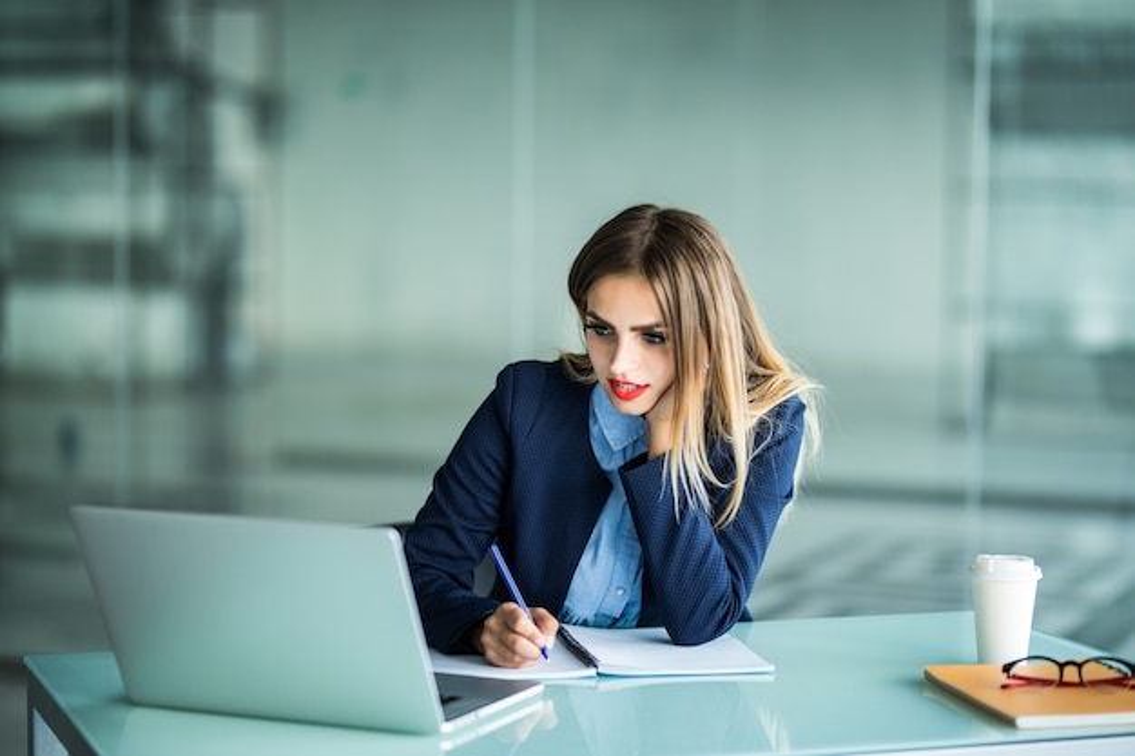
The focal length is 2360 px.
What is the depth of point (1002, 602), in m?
2.666
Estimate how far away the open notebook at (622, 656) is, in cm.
266.5
